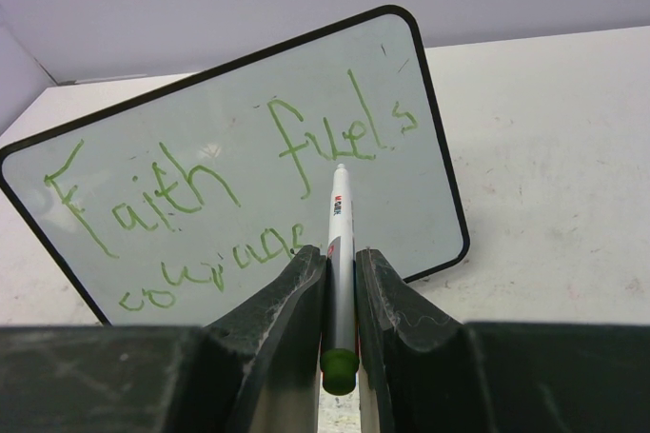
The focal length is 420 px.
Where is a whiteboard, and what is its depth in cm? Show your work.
Location: (167, 192)
Edges: (60, 267), (441, 127)
Apparent size = √((441 - 60)² + (267 - 127)²) = 406 px
Physical size ≈ 29.9 cm
Depth = focal length · physical size / apparent size = 420 · 29.9 / 406 = 30.9 cm
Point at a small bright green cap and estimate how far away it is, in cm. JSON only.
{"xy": [338, 359], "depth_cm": 9.3}
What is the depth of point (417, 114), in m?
0.298
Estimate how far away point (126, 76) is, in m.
0.774
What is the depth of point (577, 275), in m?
0.344
